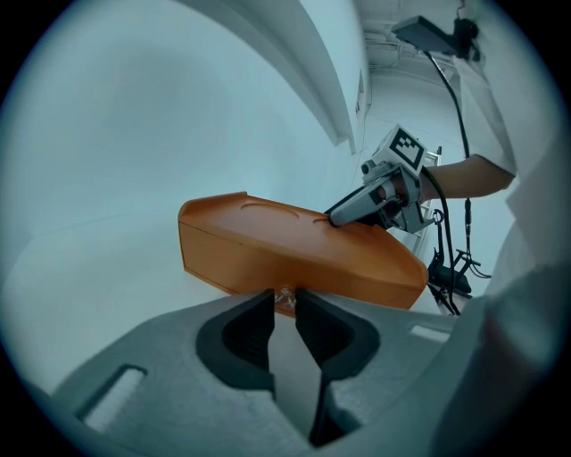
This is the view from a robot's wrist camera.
Input: Depth-wise, how much farther is the spot at (199, 121) than the spot at (358, 213)?
Output: Looks like 9.3 centimeters.
Input: From the spot at (358, 213), how far is the spot at (376, 286)?
Output: roughly 10.4 centimeters
Input: Can you measure the spot at (199, 121) to the spot at (318, 283)?
Output: Roughly 44.6 centimeters.
